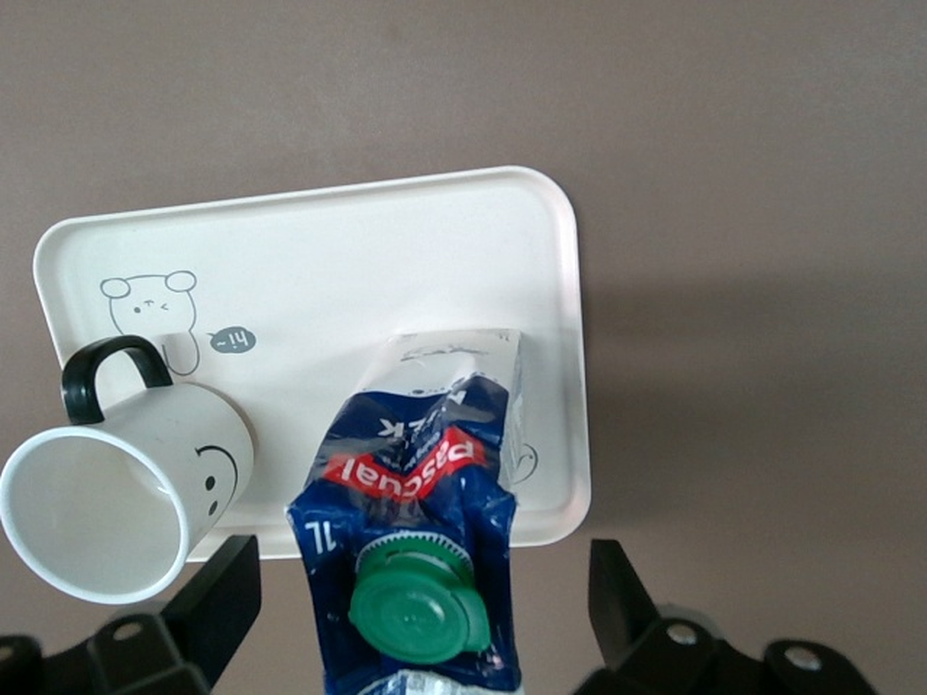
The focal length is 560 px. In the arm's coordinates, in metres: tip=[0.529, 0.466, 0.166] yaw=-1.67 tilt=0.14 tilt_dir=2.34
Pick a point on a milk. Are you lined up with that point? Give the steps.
Milk: pixel (414, 494)
Going straight down, the gripper lands at: (430, 553)
Offset right in the image ≈ -0.004 m
Offset up in the image ≈ 0.020 m
Image right, in the arm's axes = (cos(yaw), sin(yaw)) = (cos(-1.67), sin(-1.67)) = (-0.099, -0.995)
Image up, in the arm's axes = (-sin(yaw), cos(yaw)) = (0.995, -0.099)
Move = offset right × image right + offset up × image up = -0.004 × (-0.099, -0.995) + 0.020 × (0.995, -0.099) = (0.020, 0.002) m
New position = tip + move = (0.529, 0.466) + (0.020, 0.002) = (0.549, 0.468) m
Distance to move = √(0.020² + 0.002²) = 0.02010 m
Lined up (within 0.02 m)? 0.02010 ≥ 0.02, so no
